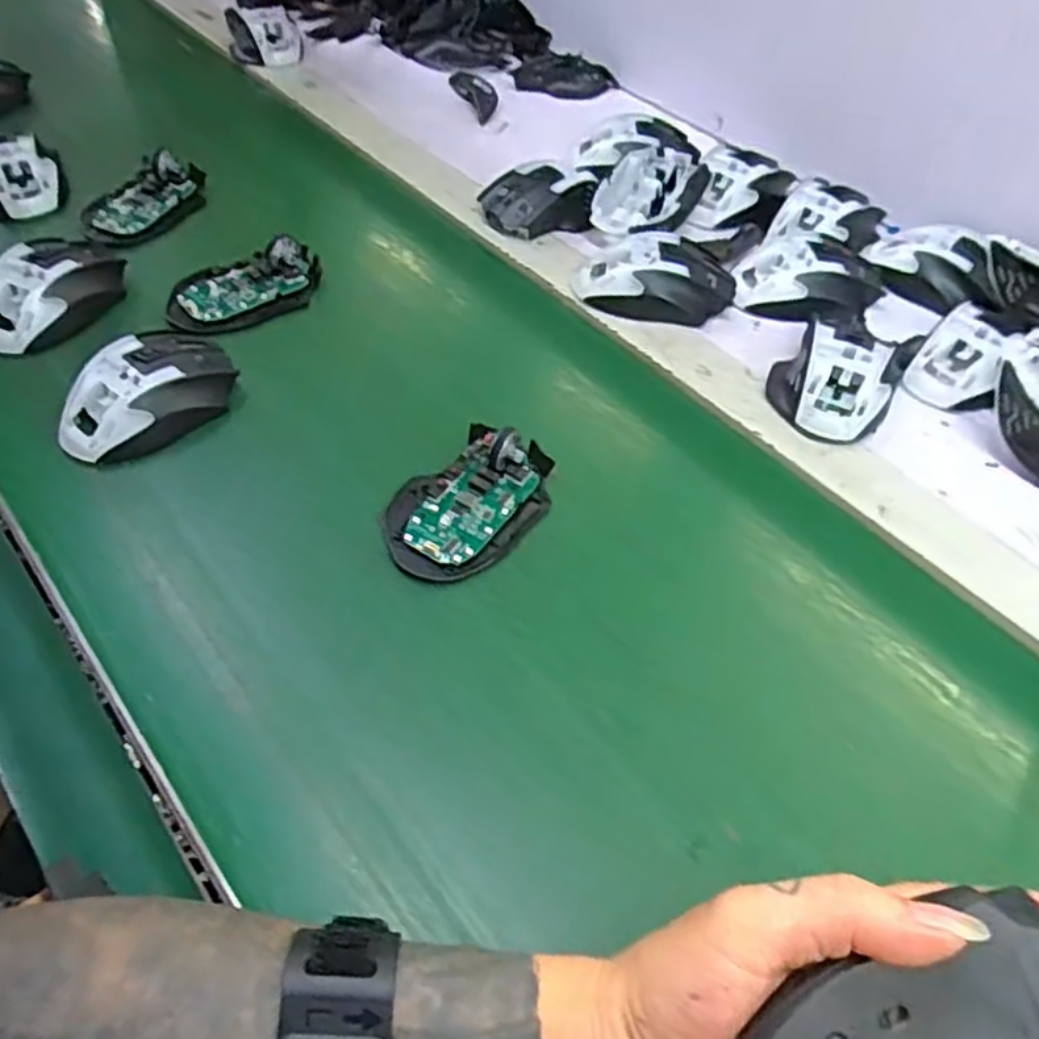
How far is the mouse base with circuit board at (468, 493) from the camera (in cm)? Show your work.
Opposite edges: (397, 569), (538, 445)
Actual size ≈ 11.0 cm
Size in the image = √((538 − 397)² + (569 − 445)²) = 188 px
Focal length ≈ 810 px
Distance = focal length × actual size / size in the image = 810 × 11.0 / 188 = 47.4 cm
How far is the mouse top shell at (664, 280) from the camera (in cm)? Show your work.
Opposite edges: (571, 279), (733, 298)
Actual size ≈ 12.0 cm
Size in the image = √((733 − 571)² + (298 − 279)²) = 163 px
Distance = focal length × actual size / size in the image = 810 × 12.0 / 163 = 59.6 cm
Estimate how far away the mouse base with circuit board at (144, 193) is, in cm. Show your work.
Opposite edges: (97, 241), (195, 165)
Actual size ≈ 10.1 cm
Size in the image = √((195 − 97)² + (241 − 165)²) = 124 px
Distance = focal length × actual size / size in the image = 810 × 10.1 / 124 = 66.0 cm
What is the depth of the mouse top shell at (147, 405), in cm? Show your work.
Opposite edges: (58, 443), (221, 347)
Actual size ≈ 11.9 cm
Size in the image = √((221 − 58)² + (443 − 347)²) = 189 px
Distance = focal length × actual size / size in the image = 810 × 11.9 / 189 = 51.0 cm
